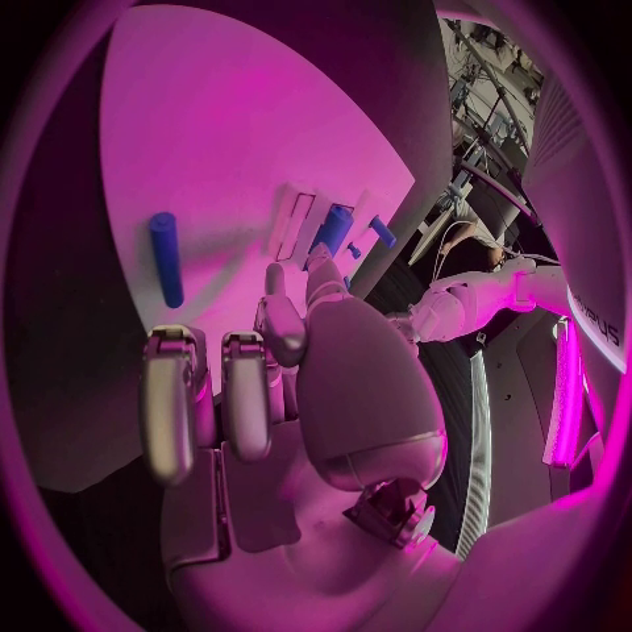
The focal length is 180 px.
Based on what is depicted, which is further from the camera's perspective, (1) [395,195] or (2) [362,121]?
(1) [395,195]

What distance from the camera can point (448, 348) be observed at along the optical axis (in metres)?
1.758

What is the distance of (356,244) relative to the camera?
268mm

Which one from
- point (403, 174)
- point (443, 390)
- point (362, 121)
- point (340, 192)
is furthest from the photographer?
point (443, 390)

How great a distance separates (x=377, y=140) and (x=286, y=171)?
107mm

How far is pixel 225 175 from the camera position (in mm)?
83

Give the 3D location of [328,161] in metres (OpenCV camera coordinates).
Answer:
(0.014, -0.101, 0.124)

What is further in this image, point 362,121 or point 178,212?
point 362,121

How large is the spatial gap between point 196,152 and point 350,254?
254 mm

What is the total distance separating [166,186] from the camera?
0.203 feet

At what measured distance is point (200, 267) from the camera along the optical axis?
11.2cm

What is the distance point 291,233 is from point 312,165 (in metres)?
0.048

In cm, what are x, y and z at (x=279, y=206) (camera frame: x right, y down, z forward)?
(-2.4, -6.8, 12.6)

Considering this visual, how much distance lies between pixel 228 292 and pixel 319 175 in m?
0.114

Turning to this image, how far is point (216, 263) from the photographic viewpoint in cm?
12.0

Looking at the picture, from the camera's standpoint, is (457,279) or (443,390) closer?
(457,279)

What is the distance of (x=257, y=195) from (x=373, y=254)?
14.70 inches

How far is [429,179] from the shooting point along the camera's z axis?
31.6 cm

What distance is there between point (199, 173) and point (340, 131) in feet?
0.345

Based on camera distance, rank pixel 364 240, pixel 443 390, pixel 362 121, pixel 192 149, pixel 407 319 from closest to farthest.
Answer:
pixel 192 149 < pixel 362 121 < pixel 364 240 < pixel 407 319 < pixel 443 390

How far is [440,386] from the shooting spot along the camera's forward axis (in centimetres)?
144.6

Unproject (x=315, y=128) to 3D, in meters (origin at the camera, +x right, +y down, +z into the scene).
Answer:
(0.003, -0.103, 0.096)

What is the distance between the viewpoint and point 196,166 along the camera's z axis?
0.222 ft
